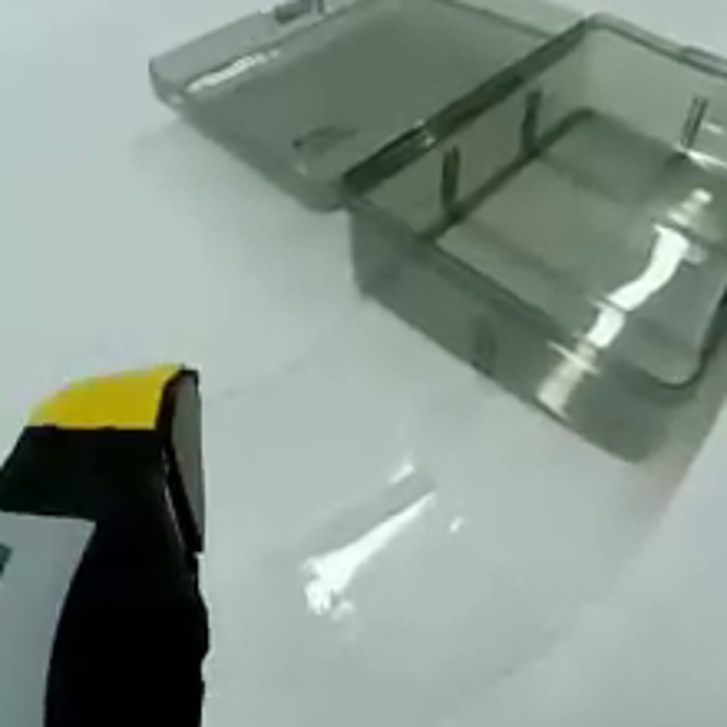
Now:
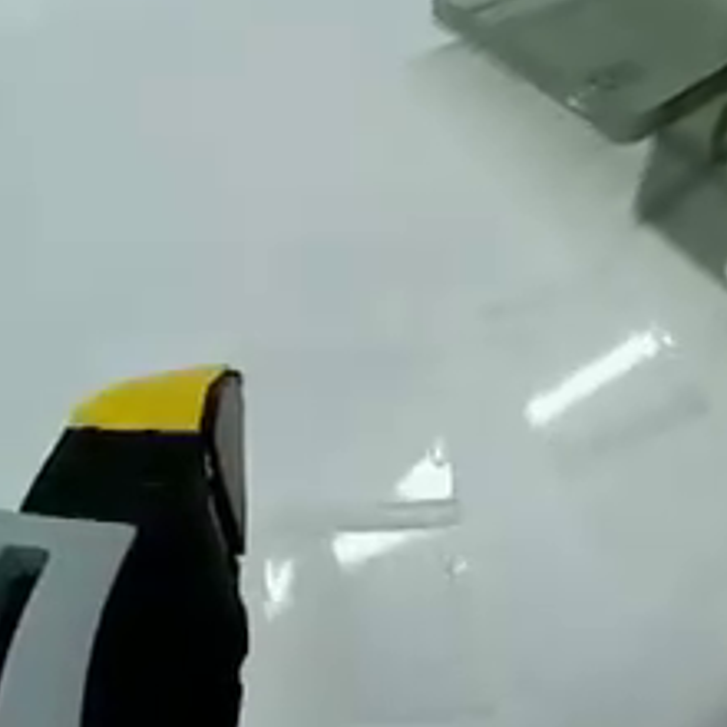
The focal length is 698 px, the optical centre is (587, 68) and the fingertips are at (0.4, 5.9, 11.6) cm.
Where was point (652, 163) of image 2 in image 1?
[357, 232]
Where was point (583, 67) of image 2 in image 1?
[286, 134]
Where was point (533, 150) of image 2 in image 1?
[253, 228]
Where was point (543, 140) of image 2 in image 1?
[263, 216]
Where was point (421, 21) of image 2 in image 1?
[149, 99]
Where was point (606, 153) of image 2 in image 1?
[318, 225]
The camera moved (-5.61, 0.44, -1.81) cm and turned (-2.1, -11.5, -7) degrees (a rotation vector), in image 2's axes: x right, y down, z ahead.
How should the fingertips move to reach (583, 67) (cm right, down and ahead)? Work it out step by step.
Same point in image 1: (286, 134)
Lens distortion: too large to triangulate
Depth by eye ≈ 26.9 cm
Right of the camera = (x - centre x) * depth / focal length = (583 - 587) * 26.9 / 698 = -0.2 cm
Down from the camera = (y - centre y) * depth / focal length = (67 - 68) * 26.9 / 698 = 0.0 cm
From the fingertips = (right, down, depth) - fingertips = (-0.2, 0.0, 26.9) - (0.4, 5.9, 11.6) = (-0.6, -5.9, 15.3) cm
Between the fingers? no
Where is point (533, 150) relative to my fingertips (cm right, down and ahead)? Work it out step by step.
Same point in image 1: (253, 228)
Lens distortion: too large to triangulate
Depth by eye ≈ 26.6 cm
Right of the camera = (x - centre x) * depth / focal length = (533 - 587) * 26.6 / 698 = -2.1 cm
Down from the camera = (y - centre y) * depth / focal length = (150 - 68) * 26.6 / 698 = 3.1 cm
From the fingertips = (right, down, depth) - fingertips = (-2.1, 3.1, 26.6) - (0.4, 5.9, 11.6) = (-2.5, -2.8, 15.0) cm
Between the fingers? no
